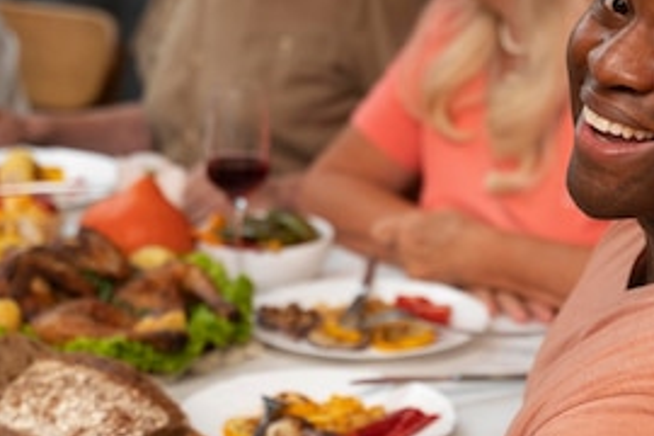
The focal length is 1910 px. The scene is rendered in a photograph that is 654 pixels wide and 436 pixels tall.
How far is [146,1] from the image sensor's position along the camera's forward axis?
5148 millimetres

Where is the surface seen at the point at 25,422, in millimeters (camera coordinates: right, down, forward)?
(-272, 185, 1724)

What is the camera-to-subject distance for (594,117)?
4.47ft

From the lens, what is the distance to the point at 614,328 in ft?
4.63

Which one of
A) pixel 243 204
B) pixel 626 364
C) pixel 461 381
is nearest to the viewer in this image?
pixel 626 364

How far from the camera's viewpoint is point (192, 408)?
1.87 metres

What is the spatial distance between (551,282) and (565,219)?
0.92ft

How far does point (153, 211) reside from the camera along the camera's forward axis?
2.30m

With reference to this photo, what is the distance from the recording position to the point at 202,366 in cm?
204

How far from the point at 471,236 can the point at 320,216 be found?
450mm

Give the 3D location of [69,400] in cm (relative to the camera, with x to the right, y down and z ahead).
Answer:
(-23, 17, 173)

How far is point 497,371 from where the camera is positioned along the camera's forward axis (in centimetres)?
203

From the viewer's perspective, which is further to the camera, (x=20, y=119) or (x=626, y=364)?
(x=20, y=119)

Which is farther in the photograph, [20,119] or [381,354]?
[20,119]

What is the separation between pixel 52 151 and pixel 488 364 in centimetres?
108

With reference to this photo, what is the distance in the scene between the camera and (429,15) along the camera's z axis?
9.16 ft

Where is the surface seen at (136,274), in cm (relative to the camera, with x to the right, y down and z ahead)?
(-21, 6, 213)

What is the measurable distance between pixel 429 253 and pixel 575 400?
1.03m

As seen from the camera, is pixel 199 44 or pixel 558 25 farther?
pixel 199 44

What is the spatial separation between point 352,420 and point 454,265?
523mm

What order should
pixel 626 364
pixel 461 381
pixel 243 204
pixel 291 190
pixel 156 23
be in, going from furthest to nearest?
pixel 156 23 → pixel 291 190 → pixel 243 204 → pixel 461 381 → pixel 626 364

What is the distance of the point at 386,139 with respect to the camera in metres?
2.78

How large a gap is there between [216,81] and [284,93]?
0.44 feet
